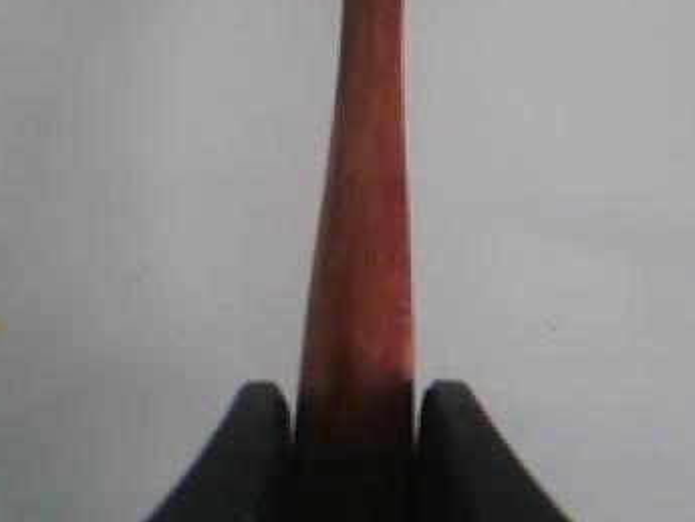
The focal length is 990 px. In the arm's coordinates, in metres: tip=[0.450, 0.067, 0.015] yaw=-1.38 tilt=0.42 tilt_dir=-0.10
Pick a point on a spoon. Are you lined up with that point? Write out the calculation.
Spoon: pixel (351, 496)
Spot straight below the gripper: (353, 455)
Gap right in the image ≈ -0.003 m
Gap up in the image ≈ 0.000 m
Image right, in the arm's axes = (cos(yaw), sin(yaw)) = (cos(-1.38), sin(-1.38)) = (0.190, -0.982)
Image up, in the arm's axes = (-sin(yaw), cos(yaw)) = (0.982, 0.190)
Move = gap right × image right + gap up × image up = -0.003 × (0.190, -0.982) + 0.000 × (0.982, 0.190) = (-0.001, 0.003) m
Goal = tip + move = (0.450, 0.067) + (-0.001, 0.003) = (0.449, 0.070) m
Distance to move = √((-0.001)² + 0.003²) = 0.003 m
Lined up (within 0.02 m)? 0.003 < 0.02, so yes
